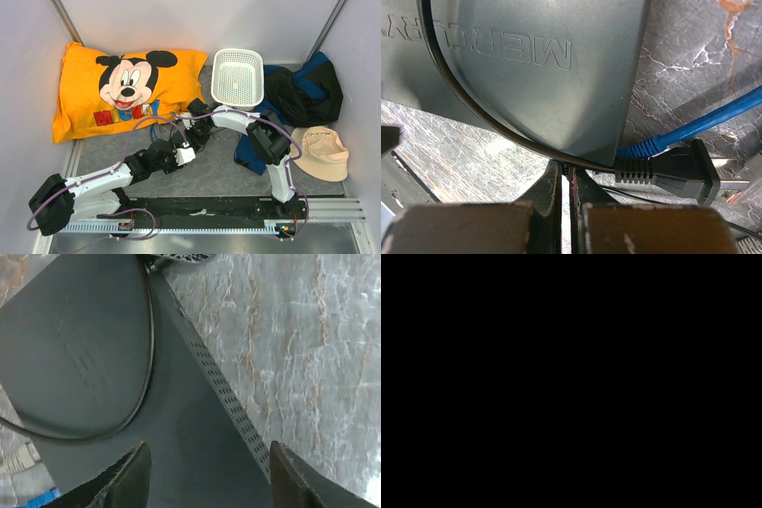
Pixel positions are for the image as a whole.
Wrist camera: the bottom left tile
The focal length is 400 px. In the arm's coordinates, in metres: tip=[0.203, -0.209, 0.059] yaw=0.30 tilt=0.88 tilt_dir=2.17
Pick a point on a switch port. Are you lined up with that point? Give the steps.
Switch port: pixel (226, 394)
Going straight down, the gripper lands at: (229, 443)
Error right in the picture ≈ -0.005 m
Error up in the picture ≈ 0.020 m
Picture right, in the arm's axes = (cos(yaw), sin(yaw)) = (cos(0.30), sin(0.30)) = (0.955, 0.296)
Picture up, in the arm's axes = (-sin(yaw), cos(yaw)) = (-0.296, 0.955)
Move = error right × picture right + error up × picture up = -0.005 × (0.955, 0.296) + 0.020 × (-0.296, 0.955) = (-0.011, 0.018) m
Target = tip + move = (0.203, -0.209) + (-0.011, 0.018) = (0.192, -0.191) m
Distance to move = √((-0.011)² + 0.018²) = 0.021 m
Lined up (within 0.02 m)? 0.021 ≥ 0.02, so no
